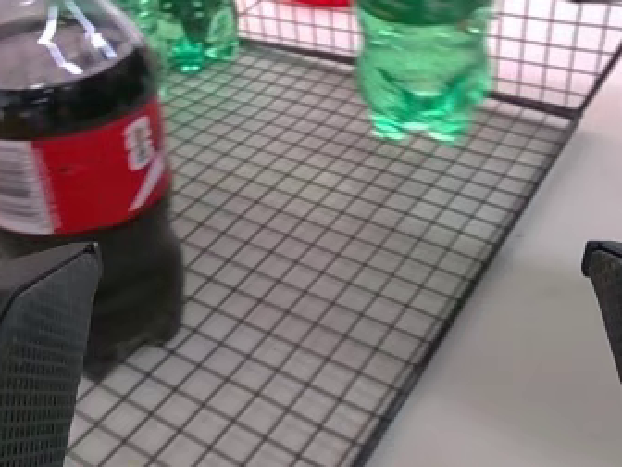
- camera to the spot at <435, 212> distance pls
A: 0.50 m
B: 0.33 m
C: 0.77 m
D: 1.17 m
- B: 0.33 m
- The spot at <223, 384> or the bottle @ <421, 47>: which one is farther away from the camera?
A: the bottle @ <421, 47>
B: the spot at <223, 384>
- A: the bottle @ <421, 47>
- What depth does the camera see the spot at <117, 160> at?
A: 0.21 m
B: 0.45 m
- A: 0.21 m
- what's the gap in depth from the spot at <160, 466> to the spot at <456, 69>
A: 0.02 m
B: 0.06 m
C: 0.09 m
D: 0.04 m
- C: 0.09 m
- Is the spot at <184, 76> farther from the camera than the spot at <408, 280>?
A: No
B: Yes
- B: Yes
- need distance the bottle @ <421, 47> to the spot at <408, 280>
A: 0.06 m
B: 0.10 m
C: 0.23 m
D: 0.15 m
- B: 0.10 m
